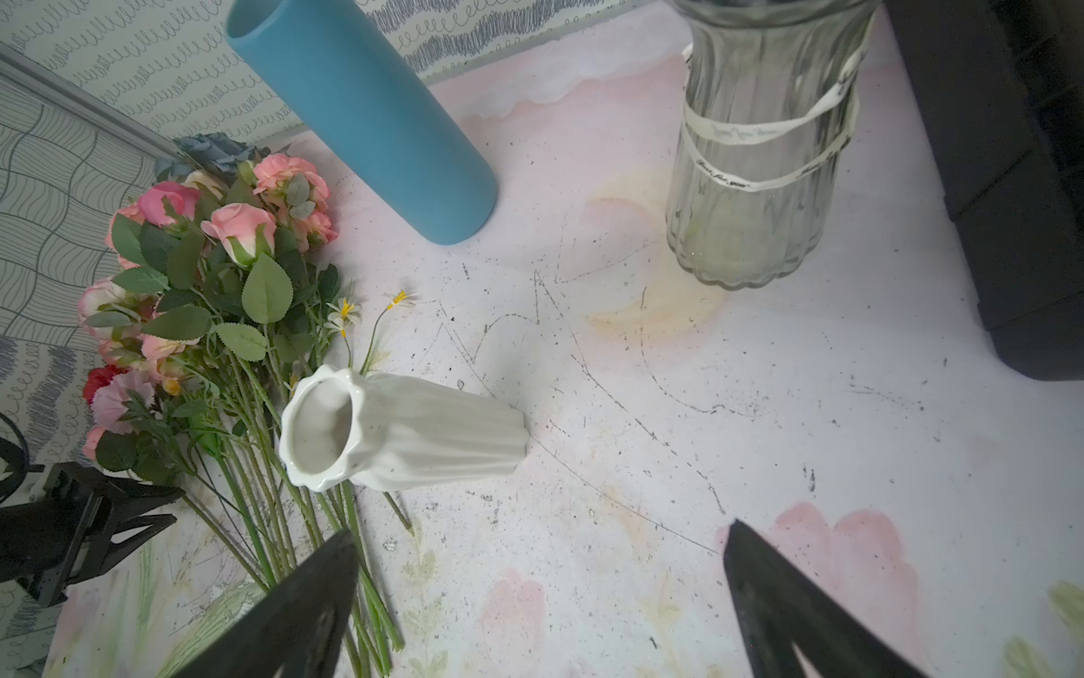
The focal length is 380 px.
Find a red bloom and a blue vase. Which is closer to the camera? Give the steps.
Red bloom: at (99, 377), depth ≈ 50.1 cm
Blue vase: at (314, 46), depth ≈ 22.6 cm
Depths: 22.6 < 50.1
Closer: blue vase
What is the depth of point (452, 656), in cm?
29.7
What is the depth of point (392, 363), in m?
0.40
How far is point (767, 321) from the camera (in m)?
0.28
